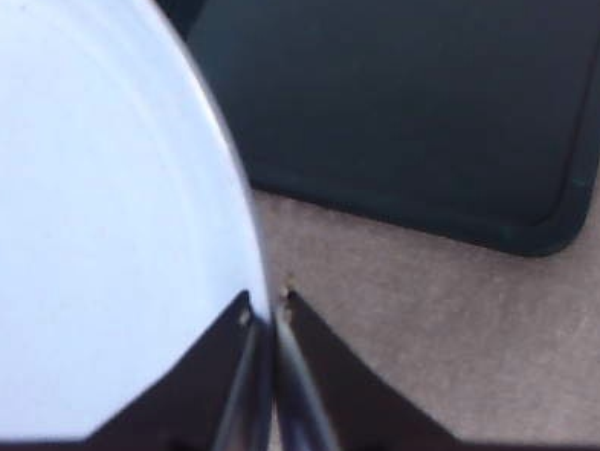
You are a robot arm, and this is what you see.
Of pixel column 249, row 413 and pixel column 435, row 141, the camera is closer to pixel column 249, row 413.
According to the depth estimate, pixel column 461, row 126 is 35.1 cm from the camera.
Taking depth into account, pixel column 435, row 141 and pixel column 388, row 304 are 8.7 cm apart.
